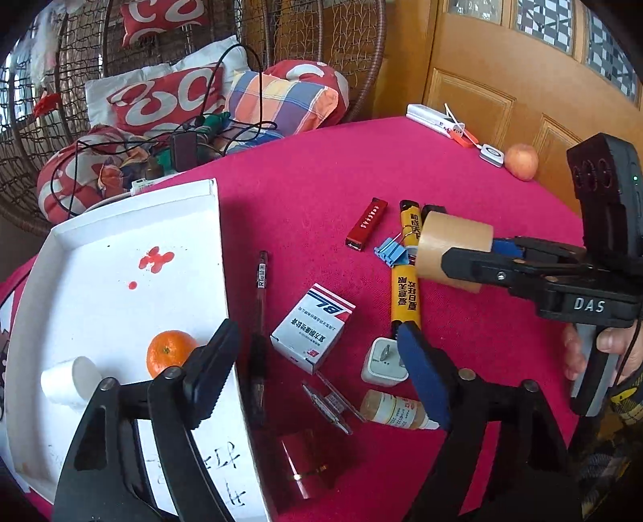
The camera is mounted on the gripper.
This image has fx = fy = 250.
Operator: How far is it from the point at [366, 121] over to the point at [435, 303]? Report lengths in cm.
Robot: 44.6 cm
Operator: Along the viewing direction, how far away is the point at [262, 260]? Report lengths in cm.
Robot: 20.9 cm
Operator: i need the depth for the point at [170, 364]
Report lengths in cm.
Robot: 12.1 cm
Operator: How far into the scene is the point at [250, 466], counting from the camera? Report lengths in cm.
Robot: 10.8 cm
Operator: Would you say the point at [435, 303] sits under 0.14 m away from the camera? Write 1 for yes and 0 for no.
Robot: 0
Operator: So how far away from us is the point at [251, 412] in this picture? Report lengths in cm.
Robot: 13.0 cm
